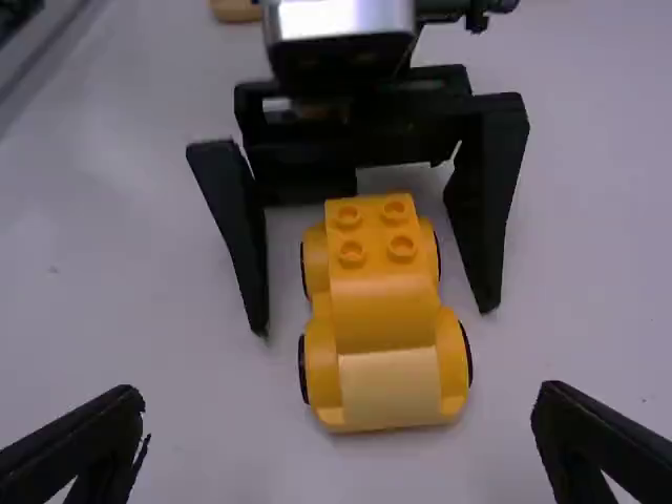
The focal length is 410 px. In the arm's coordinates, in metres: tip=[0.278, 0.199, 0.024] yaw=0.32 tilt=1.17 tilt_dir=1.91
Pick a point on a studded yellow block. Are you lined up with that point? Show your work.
Studded yellow block: pixel (385, 359)
Spot straight below the gripper: (350, 474)
Error right in the picture ≈ 0.013 m
Error up in the picture ≈ 0.024 m
Picture right, in the arm's axes = (cos(yaw), sin(yaw)) = (cos(0.32), sin(0.32)) = (0.949, 0.315)
Picture up, in the arm's axes = (-sin(yaw), cos(yaw)) = (-0.315, 0.949)
Move = error right · picture right + error up · picture up = 0.013 · (0.949, 0.315) + 0.024 · (-0.315, 0.949) = (0.005, 0.027) m
New position = tip + move = (0.278, 0.199) + (0.005, 0.027) = (0.283, 0.226) m
Distance to move = √(0.005² + 0.027²) = 0.027 m
Lined up (within 0.02 m)? 0.027 ≥ 0.02, so no
